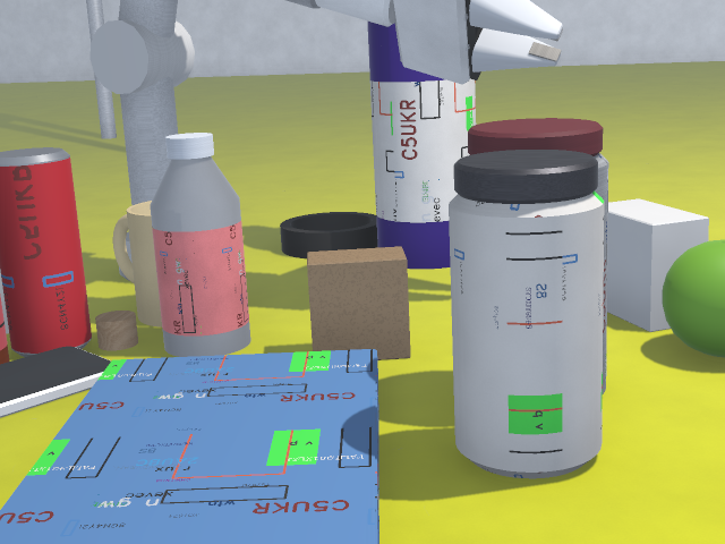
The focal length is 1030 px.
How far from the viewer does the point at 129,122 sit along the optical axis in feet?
2.76

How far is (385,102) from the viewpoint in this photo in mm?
839

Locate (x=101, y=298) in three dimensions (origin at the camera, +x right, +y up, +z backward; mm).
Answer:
(-209, -21, -820)

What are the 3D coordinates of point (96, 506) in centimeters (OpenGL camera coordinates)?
(-11.1, -9.8, -43.1)

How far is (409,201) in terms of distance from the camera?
84.9 centimetres

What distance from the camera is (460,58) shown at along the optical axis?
0.74m

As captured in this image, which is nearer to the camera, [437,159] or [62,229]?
[62,229]

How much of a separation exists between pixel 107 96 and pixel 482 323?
5.163 feet

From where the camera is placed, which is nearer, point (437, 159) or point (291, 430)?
point (291, 430)

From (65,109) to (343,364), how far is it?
7.253 ft

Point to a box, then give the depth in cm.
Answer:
[359, 300], 63.4 cm

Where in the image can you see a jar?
(527, 311)

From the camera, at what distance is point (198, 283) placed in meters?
0.65

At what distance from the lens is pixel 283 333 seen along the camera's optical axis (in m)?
0.71

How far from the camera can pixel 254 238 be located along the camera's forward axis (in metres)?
1.01

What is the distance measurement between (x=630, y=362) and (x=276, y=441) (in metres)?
0.24

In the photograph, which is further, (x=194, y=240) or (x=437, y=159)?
(x=437, y=159)

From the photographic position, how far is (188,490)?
44.1 centimetres

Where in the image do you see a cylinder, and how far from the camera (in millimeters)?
(117, 330), 687 millimeters

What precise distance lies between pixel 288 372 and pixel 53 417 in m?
0.13
